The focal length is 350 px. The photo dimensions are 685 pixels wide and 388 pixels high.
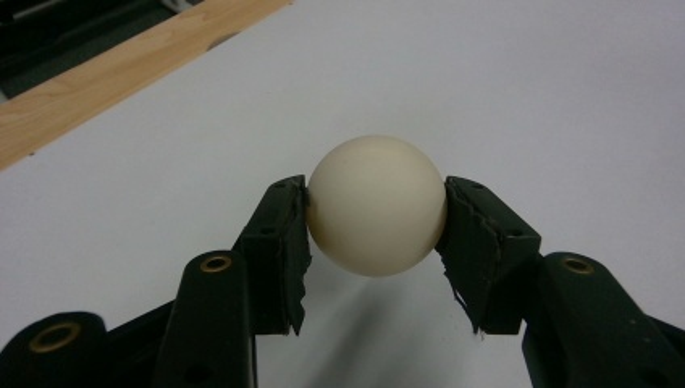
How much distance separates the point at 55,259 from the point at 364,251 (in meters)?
0.151

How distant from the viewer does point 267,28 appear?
25.3cm

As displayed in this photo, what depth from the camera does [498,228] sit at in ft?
0.231

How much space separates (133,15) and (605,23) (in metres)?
1.776

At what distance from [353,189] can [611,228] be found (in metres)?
0.143

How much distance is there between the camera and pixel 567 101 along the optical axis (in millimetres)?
202

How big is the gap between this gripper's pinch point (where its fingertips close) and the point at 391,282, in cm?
4.2

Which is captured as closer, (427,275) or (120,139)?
(427,275)

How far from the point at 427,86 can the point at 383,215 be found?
0.531 ft

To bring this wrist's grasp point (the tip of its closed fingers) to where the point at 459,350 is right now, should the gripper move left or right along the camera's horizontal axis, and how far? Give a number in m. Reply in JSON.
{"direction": "right", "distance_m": 0.033}

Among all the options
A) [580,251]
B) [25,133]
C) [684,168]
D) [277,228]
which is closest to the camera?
[277,228]

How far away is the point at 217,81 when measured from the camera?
0.721 ft

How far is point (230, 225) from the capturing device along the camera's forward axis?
16.0 cm

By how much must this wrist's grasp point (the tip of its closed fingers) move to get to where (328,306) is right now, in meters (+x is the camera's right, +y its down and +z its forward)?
(-0.015, 0.037, 0.024)

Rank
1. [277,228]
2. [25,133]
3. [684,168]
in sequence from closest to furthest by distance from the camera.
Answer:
[277,228]
[684,168]
[25,133]

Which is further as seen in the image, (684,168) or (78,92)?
(78,92)

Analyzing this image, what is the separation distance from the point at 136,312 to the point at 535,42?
0.277 m

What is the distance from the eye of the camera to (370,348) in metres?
0.129

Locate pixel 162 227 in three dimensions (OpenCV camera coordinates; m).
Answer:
(-0.083, 0.015, 0.161)

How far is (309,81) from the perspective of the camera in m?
0.218

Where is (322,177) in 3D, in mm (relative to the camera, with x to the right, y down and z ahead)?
(-5, -4, 81)

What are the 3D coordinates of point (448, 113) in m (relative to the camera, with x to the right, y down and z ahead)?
(0.060, -0.045, 0.198)

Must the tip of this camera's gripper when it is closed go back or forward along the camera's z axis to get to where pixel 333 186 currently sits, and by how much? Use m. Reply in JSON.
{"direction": "back", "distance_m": 0.037}

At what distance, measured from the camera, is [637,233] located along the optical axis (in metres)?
0.153

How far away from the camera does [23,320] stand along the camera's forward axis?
13.8 cm

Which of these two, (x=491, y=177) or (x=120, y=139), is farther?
(x=120, y=139)
